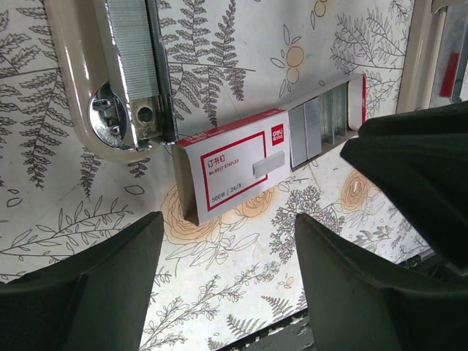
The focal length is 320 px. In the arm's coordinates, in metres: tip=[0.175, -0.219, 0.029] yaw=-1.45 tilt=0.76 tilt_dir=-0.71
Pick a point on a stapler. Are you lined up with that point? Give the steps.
Stapler: at (110, 50)
Where the gripper would land if it went straight down: (226, 216)
Error right in the picture: about -0.047 m
Error up in the picture: about 0.073 m
Picture right, in the arm's axes = (cos(yaw), sin(yaw)) = (cos(-1.45), sin(-1.45)) = (0.121, -0.993)
Picture up, in the arm's axes = (-sin(yaw), cos(yaw)) = (0.993, 0.121)
Move = error right * picture right + error up * picture up = -0.047 * (0.121, -0.993) + 0.073 * (0.993, 0.121) = (0.067, 0.056) m
New position = tip + move = (0.175, -0.219) + (0.067, 0.056) = (0.242, -0.163) m
Length of the move = sqrt(0.067^2 + 0.056^2) = 0.087 m
Lined up (within 0.02 m)? 0.087 >= 0.02, so no
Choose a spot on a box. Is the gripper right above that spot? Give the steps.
Box: at (231, 159)
Where the gripper would land if it went straight down: (226, 216)
Error right in the picture: about 0.003 m
Error up in the picture: about 0.028 m
Picture right, in the arm's axes = (cos(yaw), sin(yaw)) = (cos(-1.45), sin(-1.45)) = (0.121, -0.993)
Picture up, in the arm's axes = (-sin(yaw), cos(yaw)) = (0.993, 0.121)
Move = error right * picture right + error up * picture up = 0.003 * (0.121, -0.993) + 0.028 * (0.993, 0.121) = (0.028, 0.000) m
New position = tip + move = (0.175, -0.219) + (0.028, 0.000) = (0.203, -0.219) m
Length of the move = sqrt(0.028^2 + 0.000^2) = 0.028 m
Lined up (within 0.02 m)? 0.028 >= 0.02, so no
